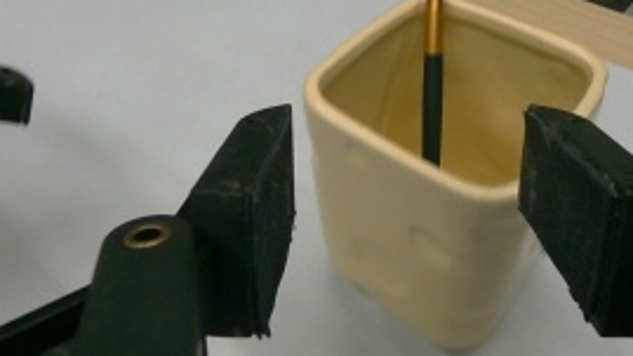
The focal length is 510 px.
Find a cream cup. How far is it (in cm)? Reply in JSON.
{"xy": [450, 185], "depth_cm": 13.6}
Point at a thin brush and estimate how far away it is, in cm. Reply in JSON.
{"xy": [434, 55], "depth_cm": 19.7}
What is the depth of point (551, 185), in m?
0.088
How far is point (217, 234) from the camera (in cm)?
7.1
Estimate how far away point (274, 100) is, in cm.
32.2
